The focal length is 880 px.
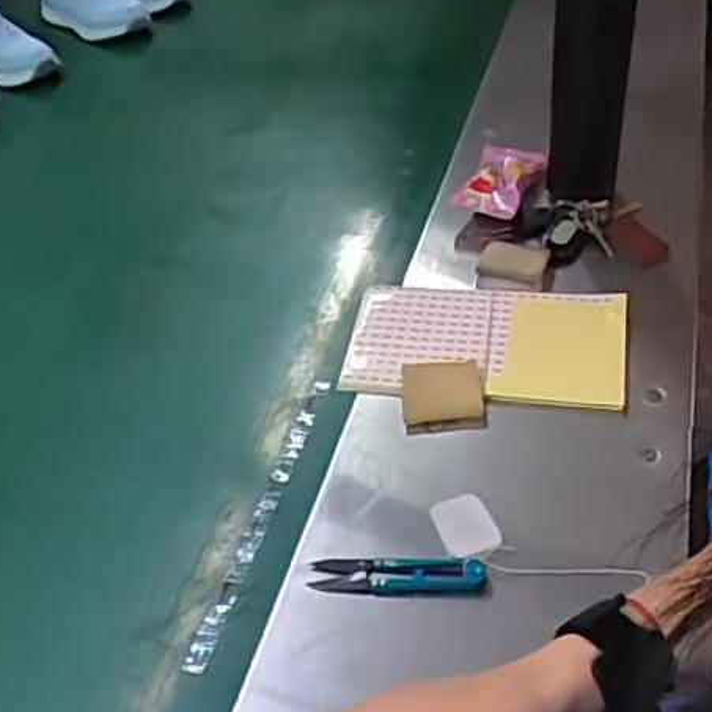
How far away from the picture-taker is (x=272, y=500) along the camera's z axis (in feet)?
2.015

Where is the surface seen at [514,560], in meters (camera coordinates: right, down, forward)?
(0.098, 0.126, 0.526)

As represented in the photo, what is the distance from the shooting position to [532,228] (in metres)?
0.769

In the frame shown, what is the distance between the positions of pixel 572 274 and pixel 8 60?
0.793 metres

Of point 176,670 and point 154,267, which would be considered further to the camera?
point 154,267

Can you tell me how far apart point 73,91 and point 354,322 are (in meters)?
0.594

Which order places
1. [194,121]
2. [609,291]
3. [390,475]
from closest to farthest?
[390,475]
[609,291]
[194,121]

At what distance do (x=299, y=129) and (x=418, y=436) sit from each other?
53.8 centimetres

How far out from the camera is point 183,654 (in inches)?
21.05

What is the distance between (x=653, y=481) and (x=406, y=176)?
479 mm

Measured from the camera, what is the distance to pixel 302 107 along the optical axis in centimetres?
111.0

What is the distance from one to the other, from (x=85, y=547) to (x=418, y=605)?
0.838ft

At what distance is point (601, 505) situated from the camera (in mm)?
552

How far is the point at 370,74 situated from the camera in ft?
3.859

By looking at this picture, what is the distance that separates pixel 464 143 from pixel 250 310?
0.290 metres

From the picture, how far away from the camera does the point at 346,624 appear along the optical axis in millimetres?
515

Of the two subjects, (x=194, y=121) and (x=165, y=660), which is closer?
(x=165, y=660)

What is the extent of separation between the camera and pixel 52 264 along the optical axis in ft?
2.787

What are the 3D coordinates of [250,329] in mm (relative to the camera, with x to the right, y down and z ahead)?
(-92, -22, 796)

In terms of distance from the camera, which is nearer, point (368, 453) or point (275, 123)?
point (368, 453)

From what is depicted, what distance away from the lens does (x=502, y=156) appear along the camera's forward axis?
2.699 feet

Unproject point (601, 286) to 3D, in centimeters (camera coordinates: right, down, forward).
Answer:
(20.5, -5.8, 72.2)

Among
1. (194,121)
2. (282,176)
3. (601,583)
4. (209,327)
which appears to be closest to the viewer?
(601,583)
